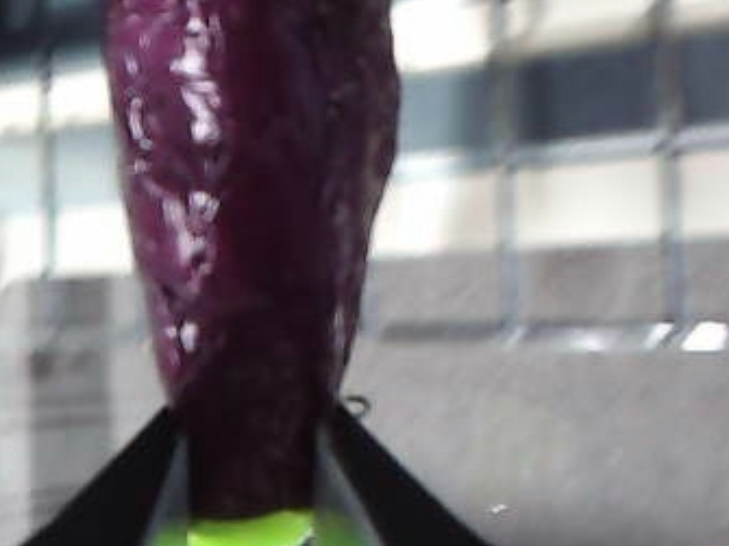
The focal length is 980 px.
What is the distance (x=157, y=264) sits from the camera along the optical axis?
0.11 m

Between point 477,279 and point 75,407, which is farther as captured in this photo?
point 75,407

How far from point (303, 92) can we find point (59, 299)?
19.7cm

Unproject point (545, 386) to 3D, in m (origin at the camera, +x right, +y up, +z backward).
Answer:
(0.039, -0.025, -0.223)

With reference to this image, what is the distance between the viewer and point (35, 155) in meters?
0.24

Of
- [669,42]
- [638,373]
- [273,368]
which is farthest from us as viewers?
[638,373]

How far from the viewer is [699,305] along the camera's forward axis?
210 mm

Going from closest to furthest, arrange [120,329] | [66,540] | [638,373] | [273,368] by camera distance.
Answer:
[66,540] → [273,368] → [638,373] → [120,329]

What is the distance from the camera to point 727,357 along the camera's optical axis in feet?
0.68

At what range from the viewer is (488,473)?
22.9 cm

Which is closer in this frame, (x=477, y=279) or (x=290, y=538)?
(x=290, y=538)

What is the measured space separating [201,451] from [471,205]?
115 mm

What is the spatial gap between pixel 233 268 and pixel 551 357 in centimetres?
12.7

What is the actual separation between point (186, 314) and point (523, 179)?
0.11 m

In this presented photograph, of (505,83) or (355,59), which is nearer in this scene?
(355,59)

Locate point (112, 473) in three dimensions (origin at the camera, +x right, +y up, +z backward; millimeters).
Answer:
(-28, -22, -108)

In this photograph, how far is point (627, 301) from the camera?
0.707 feet

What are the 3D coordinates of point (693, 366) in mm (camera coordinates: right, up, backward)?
(66, -19, -210)

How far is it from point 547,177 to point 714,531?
0.259 feet

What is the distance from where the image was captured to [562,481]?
222mm

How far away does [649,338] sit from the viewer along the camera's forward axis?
0.21 metres

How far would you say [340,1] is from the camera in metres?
0.10
